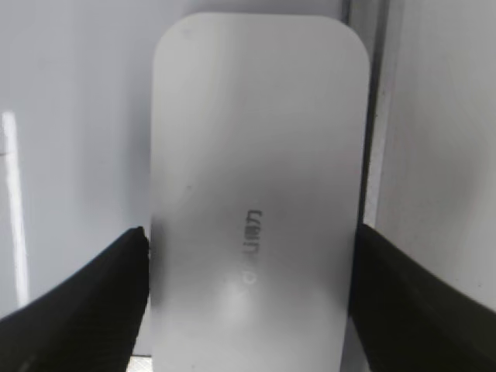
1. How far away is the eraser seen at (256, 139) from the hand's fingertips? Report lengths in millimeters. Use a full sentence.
The distance separating the eraser seen at (256, 139) from the fingertips is 37 mm.
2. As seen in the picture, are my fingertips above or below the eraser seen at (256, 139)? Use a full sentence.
In the picture, the fingertips are below the eraser seen at (256, 139).
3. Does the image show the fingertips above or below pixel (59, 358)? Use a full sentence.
In the image, the fingertips are above pixel (59, 358).
